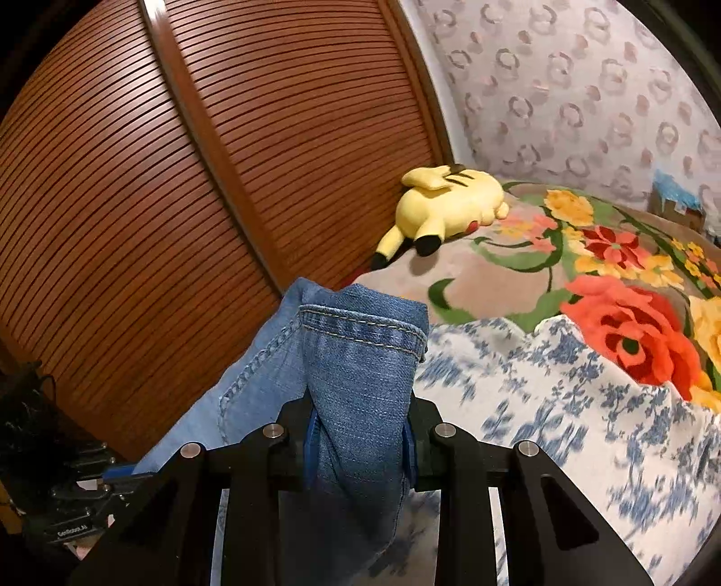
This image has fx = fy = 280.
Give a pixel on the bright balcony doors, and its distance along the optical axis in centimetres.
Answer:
Not found.
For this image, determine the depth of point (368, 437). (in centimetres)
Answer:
9.1cm.
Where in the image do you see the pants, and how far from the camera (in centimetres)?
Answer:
(361, 361), 9.3cm
